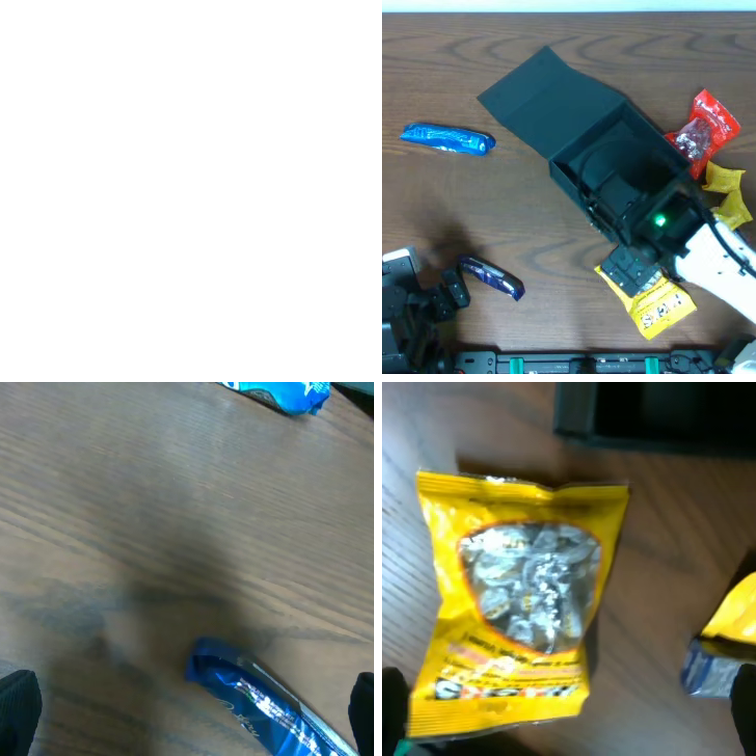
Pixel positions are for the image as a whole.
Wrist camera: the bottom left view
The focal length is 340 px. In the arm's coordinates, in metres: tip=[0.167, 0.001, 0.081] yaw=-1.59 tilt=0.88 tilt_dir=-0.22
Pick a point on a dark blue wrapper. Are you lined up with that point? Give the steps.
Dark blue wrapper: at (274, 714)
Where the gripper would land if lowered straight down: (146, 699)
Error right in the image ≈ 0.068 m
Error up in the image ≈ -0.008 m
Image right, in the arm's axes = (cos(yaw), sin(yaw)) = (cos(-1.59), sin(-1.59)) = (-0.019, -1.000)
Image up, in the arm's axes = (-sin(yaw), cos(yaw)) = (1.000, -0.019)
Move = error right × image right + error up × image up = 0.068 × (-0.019, -1.000) + (-0.008) × (1.000, -0.019) = (-0.009, -0.068) m
Goal = tip + move = (0.167, 0.001) + (-0.009, -0.068) = (0.158, -0.067) m
Distance to move = √((-0.009)² + (-0.068)²) = 0.069 m
Lined up (within 0.02 m)? 0.069 ≥ 0.02, so no
